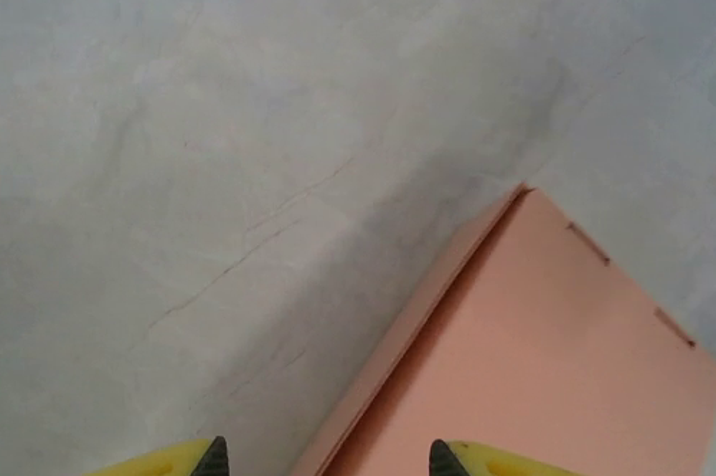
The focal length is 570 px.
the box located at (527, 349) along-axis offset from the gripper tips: 7.3cm
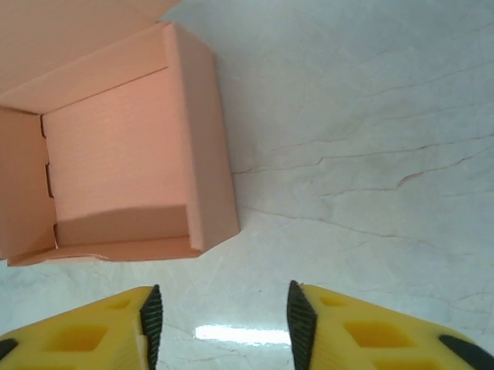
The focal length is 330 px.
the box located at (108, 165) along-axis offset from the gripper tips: 13.0cm
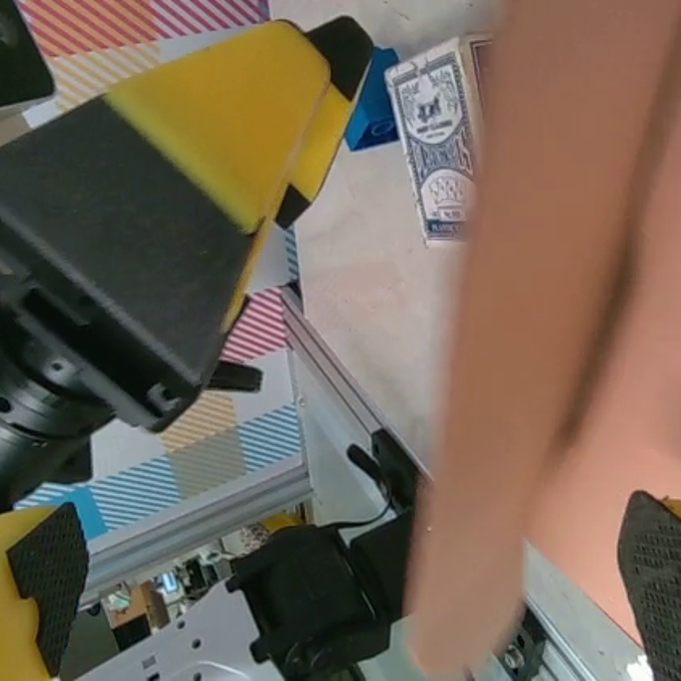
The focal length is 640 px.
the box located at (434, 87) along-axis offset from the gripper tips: 22.2cm
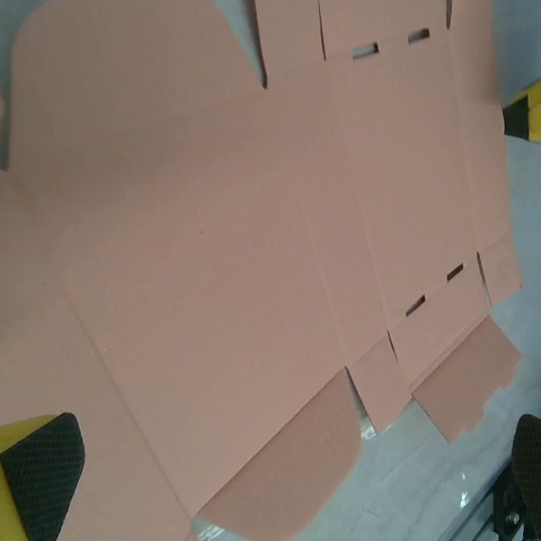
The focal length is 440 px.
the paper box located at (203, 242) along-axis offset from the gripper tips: 8.8cm
